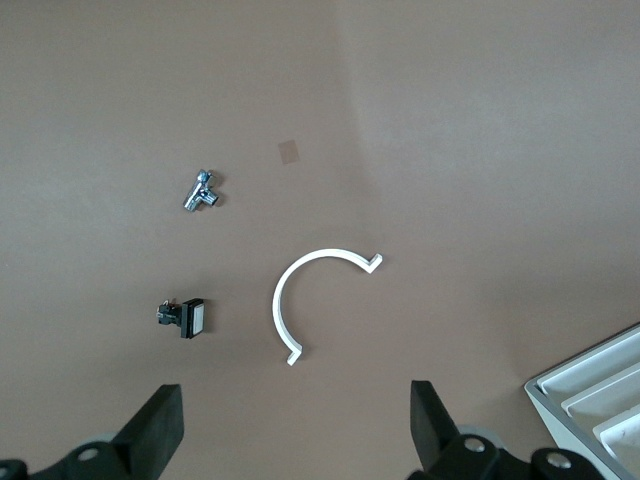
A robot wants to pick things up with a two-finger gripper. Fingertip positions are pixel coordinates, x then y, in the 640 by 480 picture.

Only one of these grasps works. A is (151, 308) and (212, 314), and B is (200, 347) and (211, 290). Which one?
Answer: A

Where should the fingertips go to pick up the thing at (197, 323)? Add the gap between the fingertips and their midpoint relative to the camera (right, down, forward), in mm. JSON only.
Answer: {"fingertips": [[183, 342], [189, 286]], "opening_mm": 84, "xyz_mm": [-196, 101, 556]}

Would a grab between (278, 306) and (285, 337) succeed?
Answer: No

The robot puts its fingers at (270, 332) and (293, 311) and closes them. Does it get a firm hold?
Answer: Yes

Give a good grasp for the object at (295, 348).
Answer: [[281, 264], [297, 277]]

